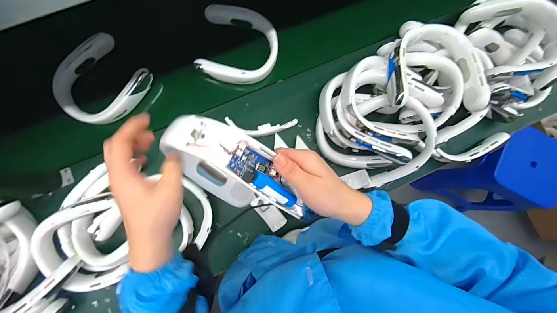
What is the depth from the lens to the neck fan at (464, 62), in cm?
52.1
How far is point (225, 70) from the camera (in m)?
0.613
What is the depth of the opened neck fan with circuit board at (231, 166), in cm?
27.5
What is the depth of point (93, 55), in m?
0.565
